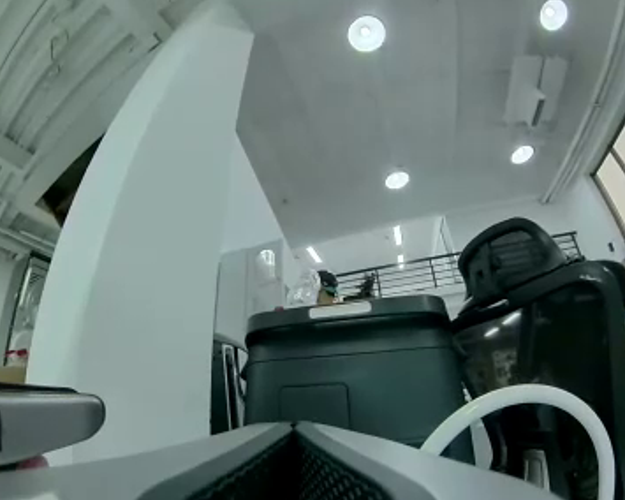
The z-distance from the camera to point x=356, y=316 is 528 millimetres.
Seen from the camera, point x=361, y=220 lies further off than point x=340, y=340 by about 6087 millimetres.
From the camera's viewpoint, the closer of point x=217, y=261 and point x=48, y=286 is point x=48, y=286.
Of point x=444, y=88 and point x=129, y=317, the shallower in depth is point x=129, y=317.
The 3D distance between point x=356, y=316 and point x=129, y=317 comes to 407 millimetres.
